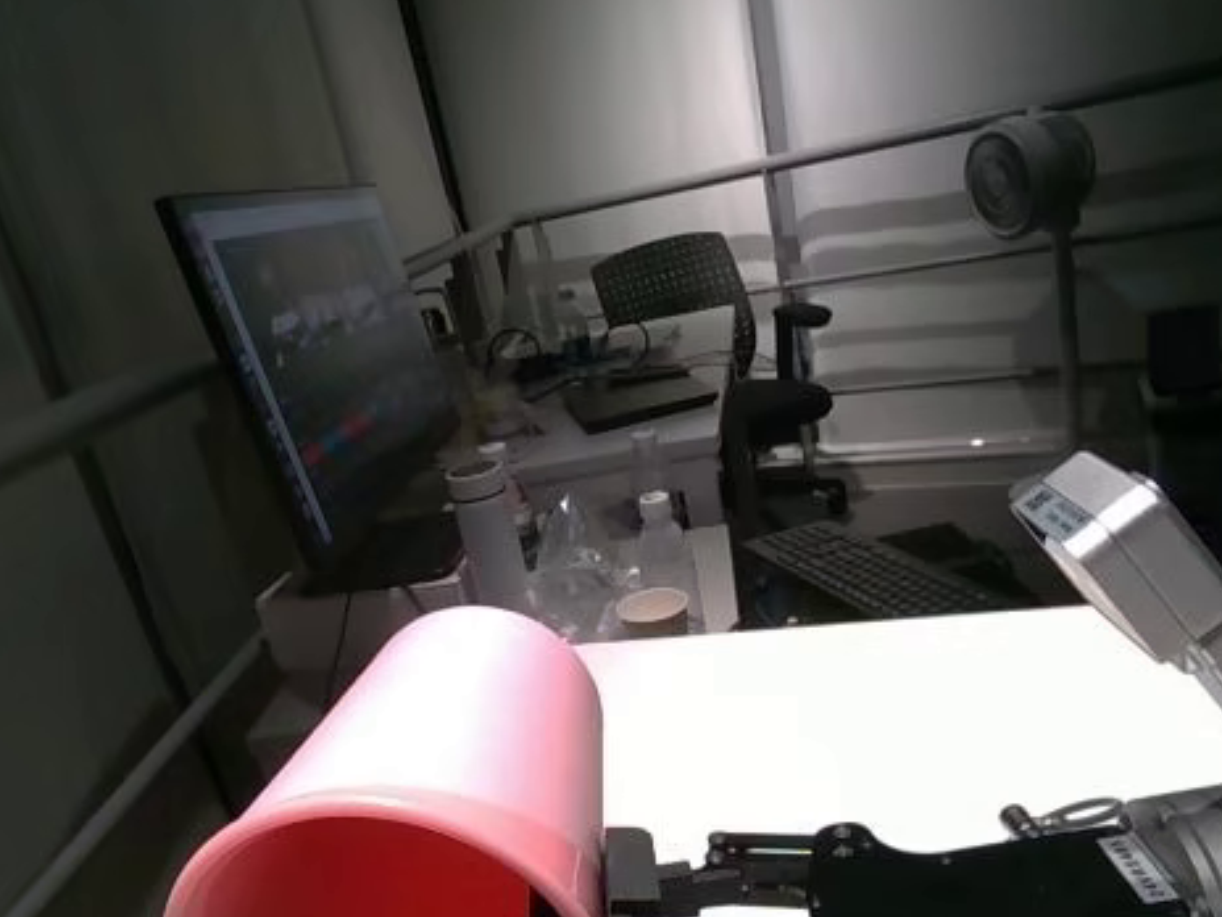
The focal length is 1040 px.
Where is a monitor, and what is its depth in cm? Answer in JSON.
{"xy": [296, 272], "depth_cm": 113.8}
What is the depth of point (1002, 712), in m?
0.59
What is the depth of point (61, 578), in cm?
121.6
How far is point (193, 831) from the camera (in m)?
1.51
